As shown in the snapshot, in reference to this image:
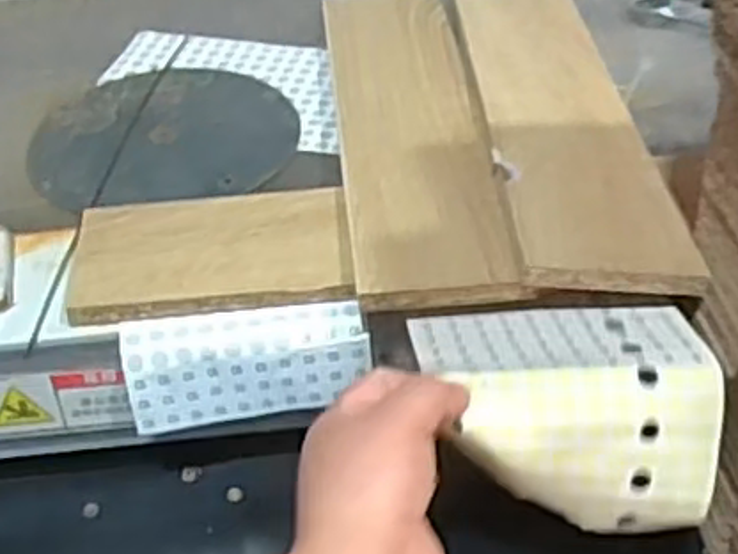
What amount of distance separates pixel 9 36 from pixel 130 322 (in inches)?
14.78

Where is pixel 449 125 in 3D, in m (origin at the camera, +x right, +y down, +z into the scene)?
(0.050, -0.095, 0.650)

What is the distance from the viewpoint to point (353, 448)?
1.382ft

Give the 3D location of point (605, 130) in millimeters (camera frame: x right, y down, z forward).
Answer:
(140, -87, 626)

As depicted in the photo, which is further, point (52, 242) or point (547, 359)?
point (52, 242)

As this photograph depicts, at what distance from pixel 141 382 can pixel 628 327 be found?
0.824 ft

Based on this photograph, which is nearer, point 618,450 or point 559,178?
point 618,450

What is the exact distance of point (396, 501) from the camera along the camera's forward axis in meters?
0.407

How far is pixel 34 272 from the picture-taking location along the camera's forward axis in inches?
23.38

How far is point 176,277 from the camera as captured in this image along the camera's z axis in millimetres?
559

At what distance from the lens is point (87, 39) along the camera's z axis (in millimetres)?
809

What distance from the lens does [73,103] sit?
737 millimetres

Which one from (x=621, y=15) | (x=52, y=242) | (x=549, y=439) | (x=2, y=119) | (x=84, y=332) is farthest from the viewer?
(x=621, y=15)

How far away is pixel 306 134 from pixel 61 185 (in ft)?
0.542

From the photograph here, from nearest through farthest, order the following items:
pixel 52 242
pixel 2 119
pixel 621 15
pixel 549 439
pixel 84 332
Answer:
pixel 549 439, pixel 84 332, pixel 52 242, pixel 2 119, pixel 621 15

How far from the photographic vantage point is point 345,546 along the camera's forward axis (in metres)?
0.393

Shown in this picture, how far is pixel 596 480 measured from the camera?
0.482 m

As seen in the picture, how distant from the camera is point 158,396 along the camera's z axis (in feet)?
1.814

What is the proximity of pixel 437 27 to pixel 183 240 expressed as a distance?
0.925ft

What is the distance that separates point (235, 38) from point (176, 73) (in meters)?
0.059

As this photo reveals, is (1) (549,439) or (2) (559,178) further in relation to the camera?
(2) (559,178)

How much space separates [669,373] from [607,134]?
188mm

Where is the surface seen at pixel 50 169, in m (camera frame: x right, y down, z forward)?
(-0.210, -0.071, 0.672)
